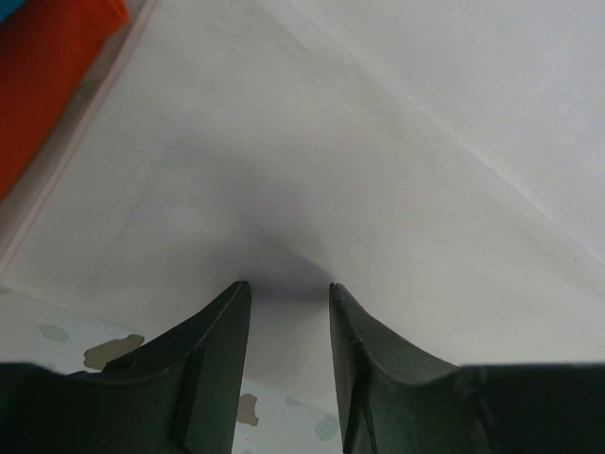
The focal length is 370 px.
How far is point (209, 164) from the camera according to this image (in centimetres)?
13.5

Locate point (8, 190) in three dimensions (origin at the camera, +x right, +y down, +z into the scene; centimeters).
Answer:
(-10.5, -1.4, 12.7)

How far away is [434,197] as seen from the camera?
153 mm

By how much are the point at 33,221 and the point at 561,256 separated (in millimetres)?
223

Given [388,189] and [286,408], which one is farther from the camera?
[286,408]

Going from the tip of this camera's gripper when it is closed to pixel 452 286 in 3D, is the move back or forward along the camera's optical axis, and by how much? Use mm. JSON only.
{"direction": "forward", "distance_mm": 19}

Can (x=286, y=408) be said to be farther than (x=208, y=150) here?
Yes

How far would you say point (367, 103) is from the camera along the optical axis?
0.449 feet

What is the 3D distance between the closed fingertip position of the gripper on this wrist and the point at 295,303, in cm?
1.2

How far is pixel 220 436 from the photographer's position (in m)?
0.097

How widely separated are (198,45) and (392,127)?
7.5 cm

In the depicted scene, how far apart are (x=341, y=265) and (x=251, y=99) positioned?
0.074m

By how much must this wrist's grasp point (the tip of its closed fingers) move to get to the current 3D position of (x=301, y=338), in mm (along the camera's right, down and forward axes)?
(5, 23, 15)

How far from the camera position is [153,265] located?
143 mm

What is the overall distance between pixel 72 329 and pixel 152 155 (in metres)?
0.078

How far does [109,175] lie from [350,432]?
4.50 inches

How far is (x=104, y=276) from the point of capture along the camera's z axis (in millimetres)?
142

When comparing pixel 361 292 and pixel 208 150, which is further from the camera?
pixel 361 292

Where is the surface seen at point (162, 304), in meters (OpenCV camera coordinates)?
(-0.059, 0.030, 0.149)

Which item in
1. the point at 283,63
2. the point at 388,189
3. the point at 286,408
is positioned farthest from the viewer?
the point at 286,408

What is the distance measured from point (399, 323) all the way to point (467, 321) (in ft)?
0.114

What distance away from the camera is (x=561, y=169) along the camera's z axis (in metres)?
0.158

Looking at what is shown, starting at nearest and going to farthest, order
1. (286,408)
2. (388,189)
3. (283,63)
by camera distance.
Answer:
(283,63) < (388,189) < (286,408)

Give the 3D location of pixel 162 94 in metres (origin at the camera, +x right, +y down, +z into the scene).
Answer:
(-0.050, -0.047, 0.125)

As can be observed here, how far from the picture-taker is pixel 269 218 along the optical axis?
145 millimetres

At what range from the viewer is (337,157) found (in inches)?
5.56

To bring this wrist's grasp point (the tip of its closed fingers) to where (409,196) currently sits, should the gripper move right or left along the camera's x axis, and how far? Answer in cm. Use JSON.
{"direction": "right", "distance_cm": 5.0}
